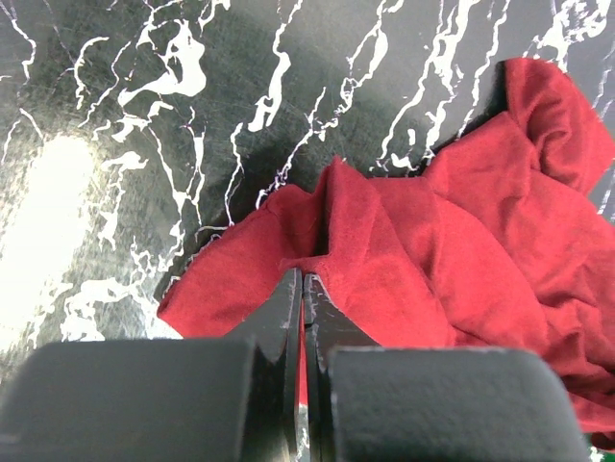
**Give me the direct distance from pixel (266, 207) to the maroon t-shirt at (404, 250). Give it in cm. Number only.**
9.0

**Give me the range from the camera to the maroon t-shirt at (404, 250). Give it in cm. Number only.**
23.4

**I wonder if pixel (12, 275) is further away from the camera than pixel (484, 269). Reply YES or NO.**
NO

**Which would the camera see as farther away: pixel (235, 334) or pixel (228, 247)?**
pixel (228, 247)

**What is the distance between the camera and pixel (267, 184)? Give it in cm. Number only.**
24.5

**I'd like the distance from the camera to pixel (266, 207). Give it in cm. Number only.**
23.2

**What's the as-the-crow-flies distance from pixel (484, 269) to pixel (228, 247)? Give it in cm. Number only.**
20.4

